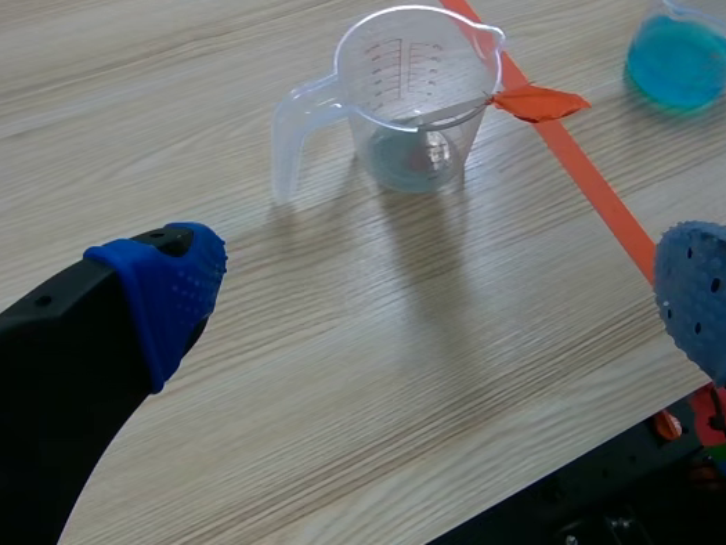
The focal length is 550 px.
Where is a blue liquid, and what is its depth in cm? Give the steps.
Location: (683, 64)
Endpoints: (634, 40), (725, 86)
Span in pixels = √((725 − 634)² + (86 − 40)²) = 102 px
Actual span ≈ 7.2 cm
Depth = focal length × actual span ÷ span in pixels = 550 × 7.2 ÷ 102 = 38.8 cm
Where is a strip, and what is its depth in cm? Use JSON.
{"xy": [563, 144], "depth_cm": 39.3}
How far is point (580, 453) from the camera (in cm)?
30.1
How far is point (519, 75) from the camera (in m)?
0.424
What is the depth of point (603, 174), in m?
0.381
